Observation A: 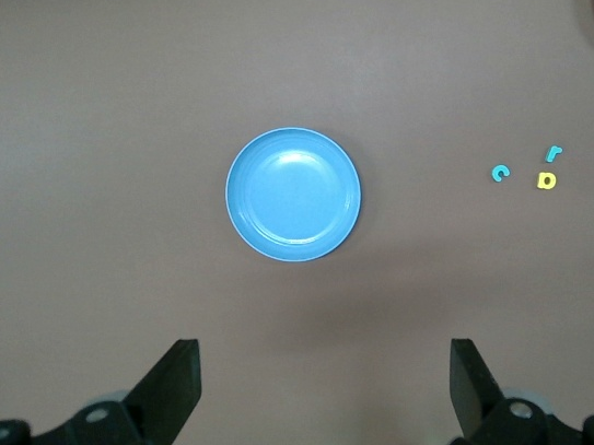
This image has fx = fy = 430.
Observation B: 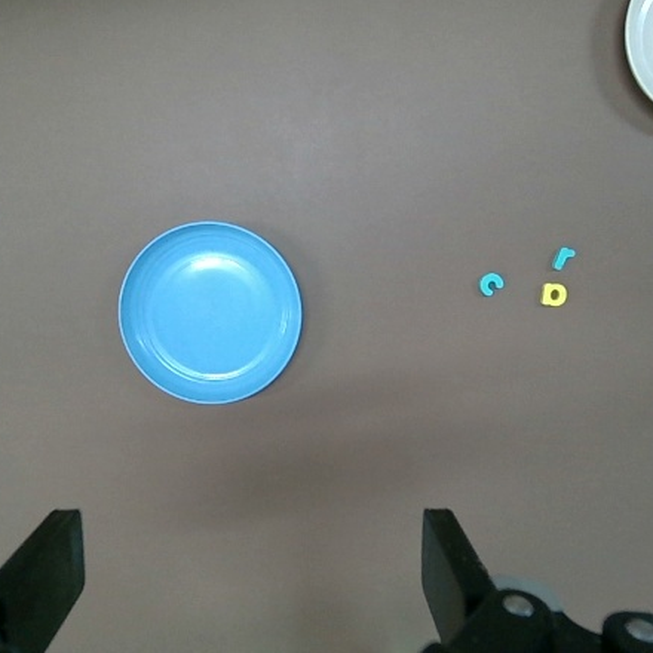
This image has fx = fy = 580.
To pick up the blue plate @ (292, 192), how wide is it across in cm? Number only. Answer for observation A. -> 20.1
